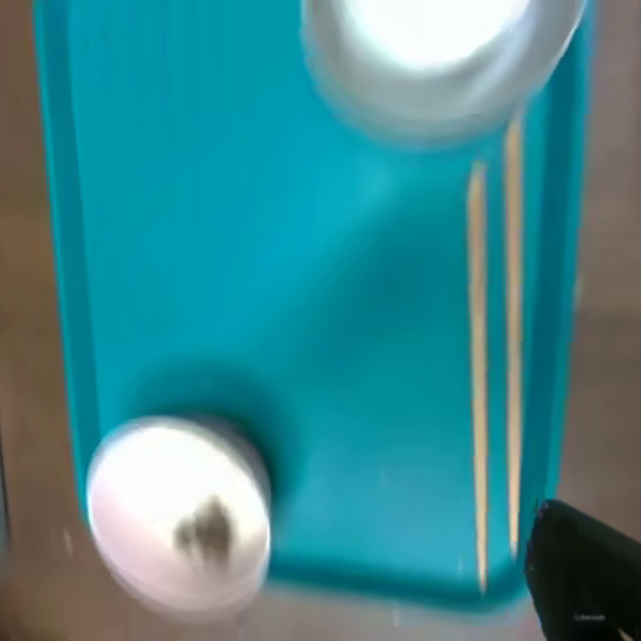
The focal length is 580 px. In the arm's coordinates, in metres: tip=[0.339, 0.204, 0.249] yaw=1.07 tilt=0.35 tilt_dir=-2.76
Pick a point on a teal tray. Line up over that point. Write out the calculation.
Teal tray: pixel (259, 232)
Where the gripper would land: (371, 292)
Offset right in the image ≈ -0.067 m
Offset up in the image ≈ 0.034 m
Image right, in the arm's axes = (cos(yaw), sin(yaw)) = (cos(1.07), sin(1.07)) = (0.480, 0.877)
Image up, in the arm's axes = (-sin(yaw), cos(yaw)) = (-0.877, 0.480)
Move = offset right · image right + offset up · image up = -0.067 · (0.480, 0.877) + 0.034 · (-0.877, 0.480) = (-0.062, -0.042) m
Goal = tip + move = (0.339, 0.204) + (-0.062, -0.042) = (0.277, 0.162) m
Length of the move = √((-0.062)² + (-0.042)²) = 0.075 m
Lined up already (within 0.02 m)? 0.075 ≥ 0.02, so no
